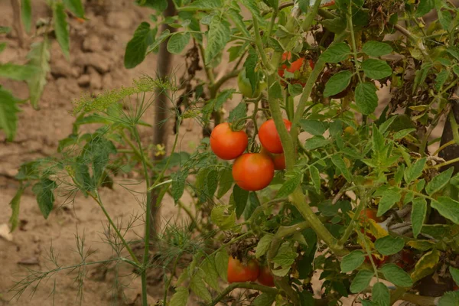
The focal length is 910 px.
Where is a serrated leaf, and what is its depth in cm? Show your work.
Pixel: (43, 68)
Opposite edges: (34, 108), (44, 37)
Size in pixels = sqrt((44 - 34)^2 + (108 - 37)^2) = 72 px
Actual size: about 9.8 cm
Distance = focal length * actual size / size in pixels = 910 * 9.8 / 72 = 123.9 cm
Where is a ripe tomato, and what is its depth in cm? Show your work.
Pixel: (253, 171)
Opposite edges: (232, 174), (273, 167)
Size in pixels = sqrt((273 - 232)^2 + (174 - 167)^2) = 42 px
Actual size: about 6.7 cm
Distance = focal length * actual size / size in pixels = 910 * 6.7 / 42 = 145.2 cm
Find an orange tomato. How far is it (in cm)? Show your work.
Pixel: (228, 141)
Opposite edges: (210, 134), (245, 149)
Size in pixels = sqrt((245 - 210)^2 + (149 - 134)^2) = 38 px
Actual size: about 6.2 cm
Distance = focal length * actual size / size in pixels = 910 * 6.2 / 38 = 148.5 cm
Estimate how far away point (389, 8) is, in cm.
142.5
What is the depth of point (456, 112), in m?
1.482
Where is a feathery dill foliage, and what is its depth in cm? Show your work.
Pixel: (119, 94)
Opposite edges: (73, 108), (169, 80)
Size in pixels = sqrt((169 - 73)^2 + (108 - 80)^2) = 100 px
Actual size: about 16.9 cm
Distance = focal length * actual size / size in pixels = 910 * 16.9 / 100 = 153.8 cm
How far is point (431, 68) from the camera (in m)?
1.471
